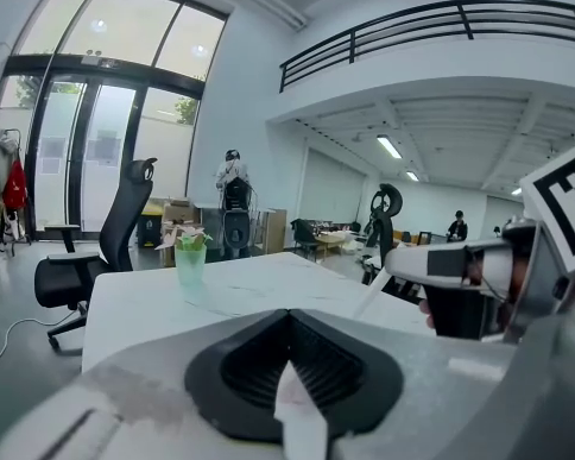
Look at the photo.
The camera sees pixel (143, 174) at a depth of 86 cm.
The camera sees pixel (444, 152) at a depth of 291 cm.
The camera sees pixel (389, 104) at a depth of 193 cm.
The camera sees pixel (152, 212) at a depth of 221 cm.
